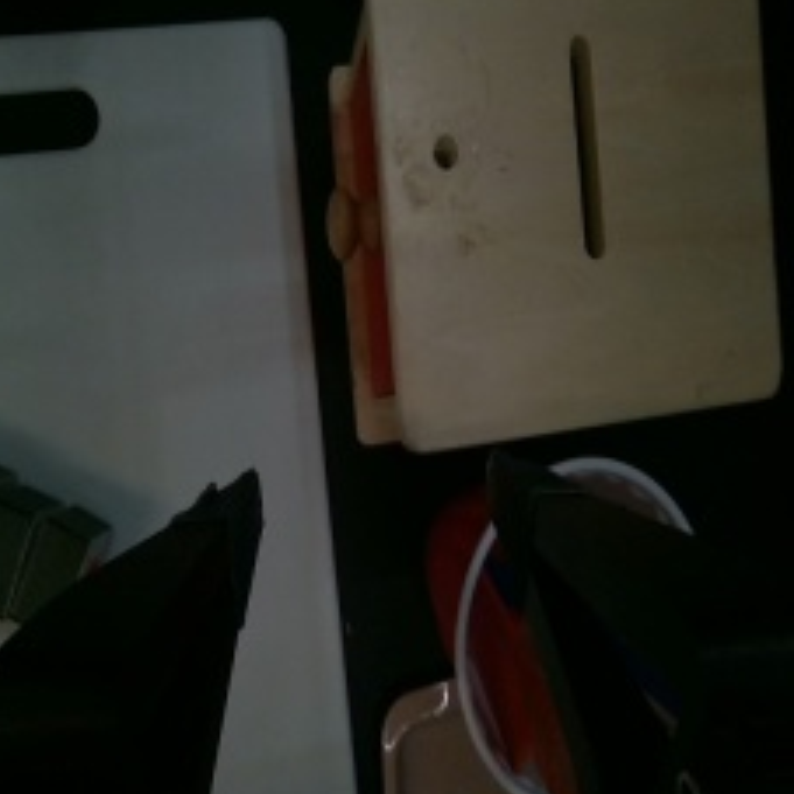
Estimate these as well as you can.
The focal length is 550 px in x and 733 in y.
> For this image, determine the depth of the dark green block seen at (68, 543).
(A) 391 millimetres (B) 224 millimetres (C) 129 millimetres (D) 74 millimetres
(B) 224 millimetres
